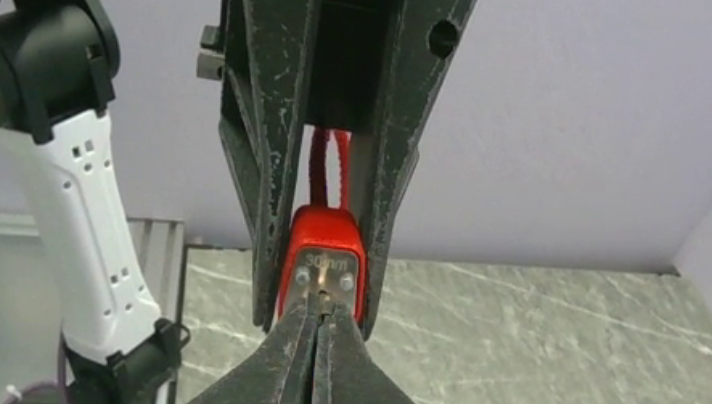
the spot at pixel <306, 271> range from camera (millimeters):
162
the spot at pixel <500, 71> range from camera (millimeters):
797
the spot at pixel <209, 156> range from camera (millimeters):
830
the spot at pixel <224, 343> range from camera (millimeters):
759
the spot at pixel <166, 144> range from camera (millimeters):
813
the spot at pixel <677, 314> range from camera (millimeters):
940
